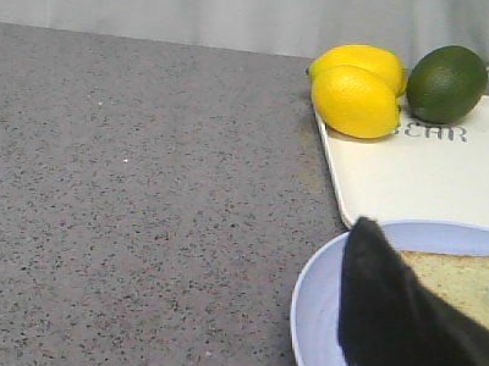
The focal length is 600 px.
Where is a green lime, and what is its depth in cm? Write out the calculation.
Location: (445, 86)
Endpoints: (415, 115), (476, 54)
Span in pixels = √((476 − 415)² + (115 − 54)²) = 86 px
Real span ≈ 7.7 cm
Depth = focal length × real span / span in pixels = 600 × 7.7 / 86 = 53.7 cm
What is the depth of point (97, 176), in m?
0.465
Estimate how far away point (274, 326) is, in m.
0.346
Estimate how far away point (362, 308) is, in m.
0.100
